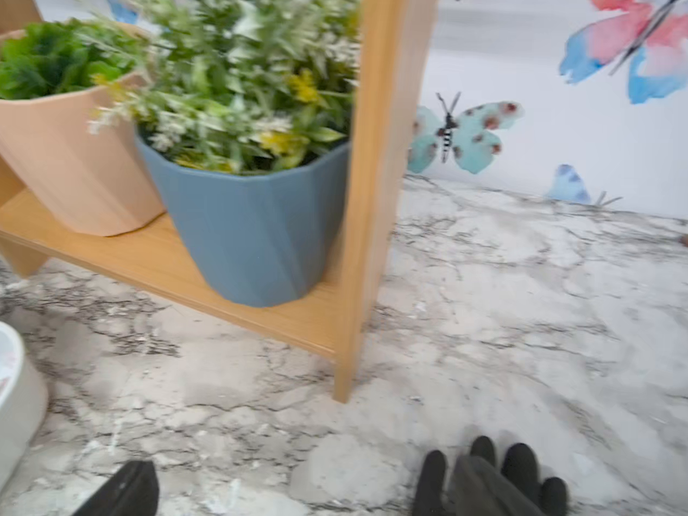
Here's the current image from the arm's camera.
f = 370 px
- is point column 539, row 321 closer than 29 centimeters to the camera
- No
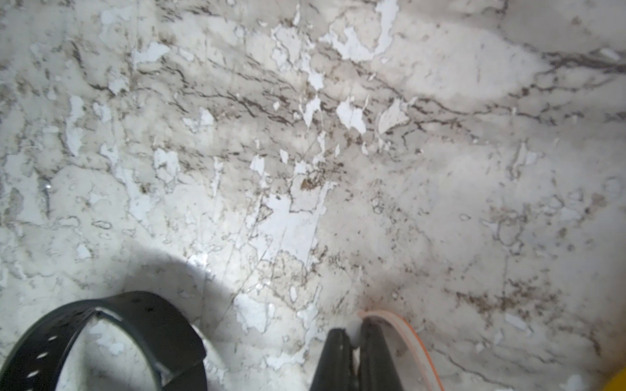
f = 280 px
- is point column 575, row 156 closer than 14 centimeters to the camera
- Yes
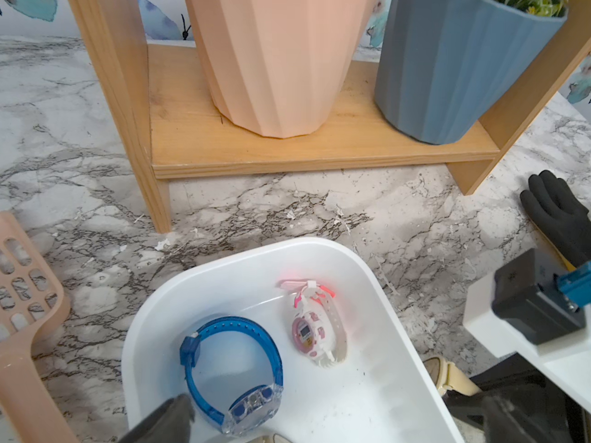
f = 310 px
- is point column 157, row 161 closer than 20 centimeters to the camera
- No
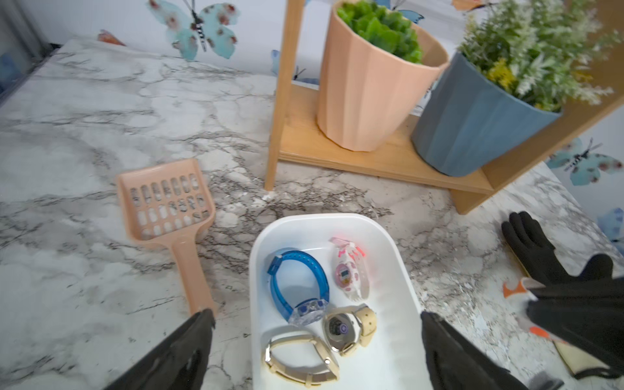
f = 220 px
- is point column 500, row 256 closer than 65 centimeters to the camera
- Yes
